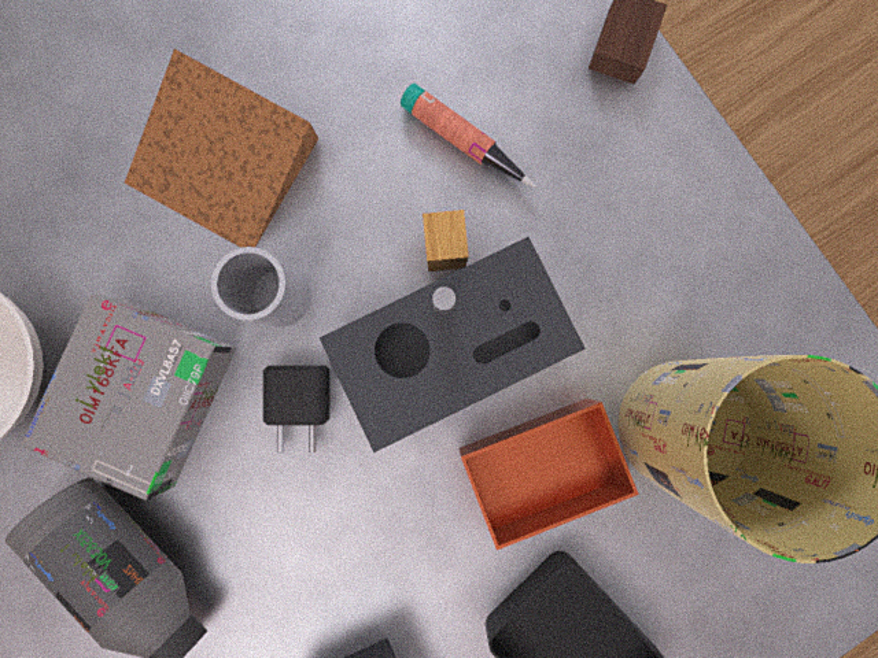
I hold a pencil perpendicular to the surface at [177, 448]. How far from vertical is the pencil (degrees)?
90 degrees.
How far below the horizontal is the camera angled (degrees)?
87 degrees.
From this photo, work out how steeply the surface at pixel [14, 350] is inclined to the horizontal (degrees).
0 degrees.
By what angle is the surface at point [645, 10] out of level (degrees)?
0 degrees.
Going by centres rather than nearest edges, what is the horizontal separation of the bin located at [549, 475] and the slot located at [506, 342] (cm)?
7.7 cm.
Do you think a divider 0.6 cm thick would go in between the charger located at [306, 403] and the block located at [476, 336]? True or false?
True.
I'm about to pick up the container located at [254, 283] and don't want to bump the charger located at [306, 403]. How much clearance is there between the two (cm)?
2.4 cm.
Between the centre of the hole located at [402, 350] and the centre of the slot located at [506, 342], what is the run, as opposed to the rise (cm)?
5.5 cm.
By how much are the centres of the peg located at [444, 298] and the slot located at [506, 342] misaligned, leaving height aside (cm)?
3.9 cm.
